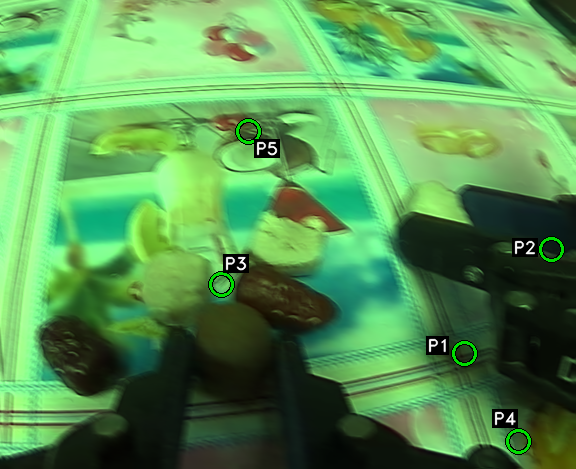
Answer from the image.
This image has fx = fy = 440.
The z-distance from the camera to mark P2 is 143 mm.
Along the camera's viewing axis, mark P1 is 141 mm out.
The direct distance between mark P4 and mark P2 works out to 68 mm.
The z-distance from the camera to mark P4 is 123 mm.
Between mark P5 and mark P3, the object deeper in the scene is mark P5.
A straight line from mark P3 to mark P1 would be 87 mm long.
